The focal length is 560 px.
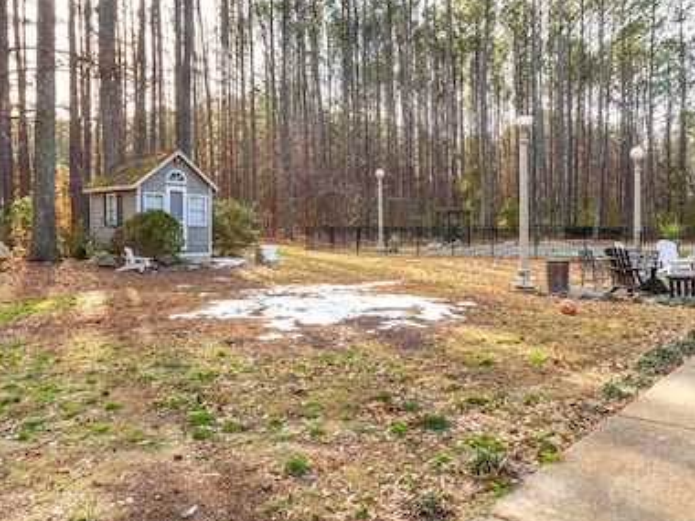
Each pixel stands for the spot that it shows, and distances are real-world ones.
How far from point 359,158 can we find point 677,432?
1281 inches

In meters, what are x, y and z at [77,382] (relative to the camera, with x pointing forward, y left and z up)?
(5.09, 2.28, -1.05)

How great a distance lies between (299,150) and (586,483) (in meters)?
35.4

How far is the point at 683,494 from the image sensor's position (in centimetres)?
255

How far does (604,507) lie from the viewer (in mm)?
2492

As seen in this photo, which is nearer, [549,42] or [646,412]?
[646,412]

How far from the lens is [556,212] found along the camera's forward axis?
110 ft

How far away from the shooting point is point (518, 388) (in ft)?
14.8

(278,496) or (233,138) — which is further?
(233,138)

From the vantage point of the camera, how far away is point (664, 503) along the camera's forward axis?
8.12 feet

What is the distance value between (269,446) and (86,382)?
234 cm

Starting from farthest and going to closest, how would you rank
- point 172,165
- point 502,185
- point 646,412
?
point 502,185
point 172,165
point 646,412

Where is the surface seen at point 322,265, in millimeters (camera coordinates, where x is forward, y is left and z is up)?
(17059, 671, -174)

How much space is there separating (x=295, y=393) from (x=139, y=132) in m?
22.0

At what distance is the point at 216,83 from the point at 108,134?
15.9 metres

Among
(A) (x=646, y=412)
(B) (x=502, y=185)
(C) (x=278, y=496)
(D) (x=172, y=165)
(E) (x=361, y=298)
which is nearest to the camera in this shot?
(C) (x=278, y=496)

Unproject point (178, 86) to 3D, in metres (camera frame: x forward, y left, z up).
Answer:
(19.56, 5.53, 5.78)

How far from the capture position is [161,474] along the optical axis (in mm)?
3207

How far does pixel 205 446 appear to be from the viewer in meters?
3.58

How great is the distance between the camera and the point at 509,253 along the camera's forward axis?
2274cm

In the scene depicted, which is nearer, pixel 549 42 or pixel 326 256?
pixel 326 256

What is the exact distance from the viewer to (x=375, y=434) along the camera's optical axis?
366 centimetres

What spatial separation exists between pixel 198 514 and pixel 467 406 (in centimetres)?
210
